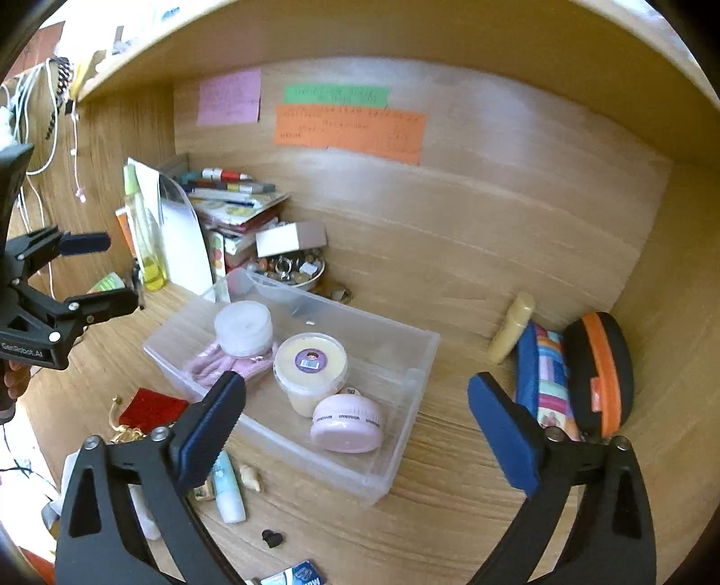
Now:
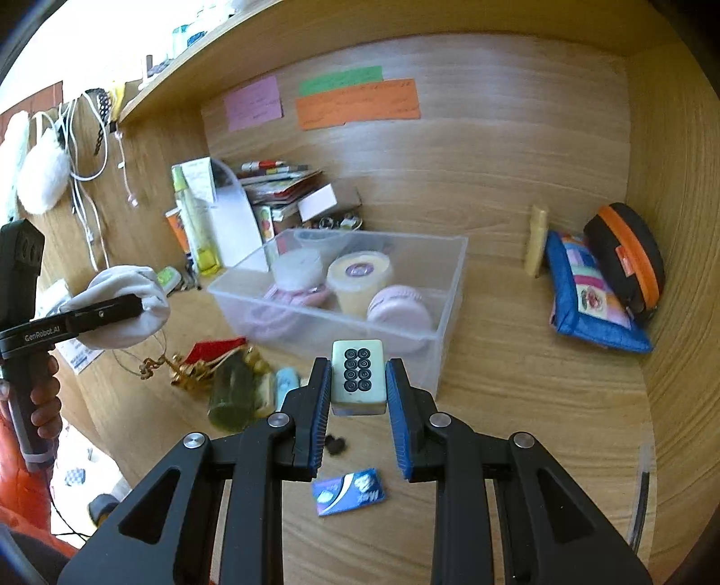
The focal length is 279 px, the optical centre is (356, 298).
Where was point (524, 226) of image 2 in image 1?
[502, 307]
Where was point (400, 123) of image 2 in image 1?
[393, 165]
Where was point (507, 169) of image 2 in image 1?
[501, 247]
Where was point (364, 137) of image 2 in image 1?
[346, 170]
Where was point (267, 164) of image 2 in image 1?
[230, 176]
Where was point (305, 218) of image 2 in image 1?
[261, 255]
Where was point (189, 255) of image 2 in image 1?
[136, 260]
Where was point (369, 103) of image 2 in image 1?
[362, 131]
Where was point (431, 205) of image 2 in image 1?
[405, 264]
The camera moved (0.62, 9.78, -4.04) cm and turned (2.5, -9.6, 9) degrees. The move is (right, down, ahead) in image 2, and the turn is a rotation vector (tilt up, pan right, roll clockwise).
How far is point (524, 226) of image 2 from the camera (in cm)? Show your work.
Same point in image 1: (502, 307)
Lens distortion: too large to triangulate
Depth by eye ≈ 34.8 cm
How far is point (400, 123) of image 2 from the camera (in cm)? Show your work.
Same point in image 1: (393, 165)
Lens distortion: too large to triangulate
Depth by eye ≈ 34.3 cm
